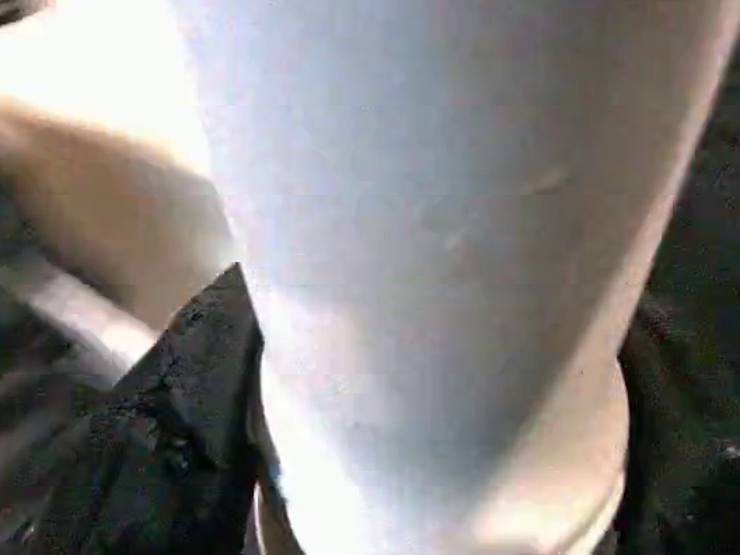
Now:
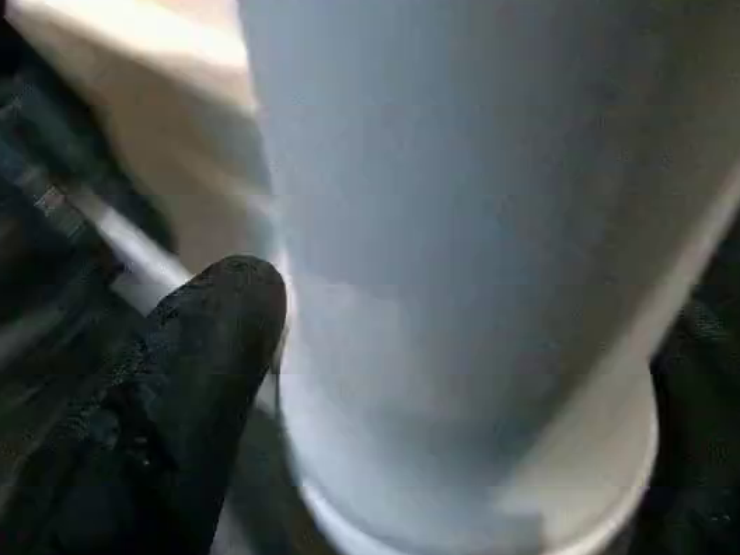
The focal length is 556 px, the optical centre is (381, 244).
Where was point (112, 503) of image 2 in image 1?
on the gripper
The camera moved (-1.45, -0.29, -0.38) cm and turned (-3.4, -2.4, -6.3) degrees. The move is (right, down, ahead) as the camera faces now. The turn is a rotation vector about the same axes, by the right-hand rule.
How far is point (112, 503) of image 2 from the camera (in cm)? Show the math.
In image 1: it moves with the camera, so can't triangulate
Depth ≈ 6.1 cm
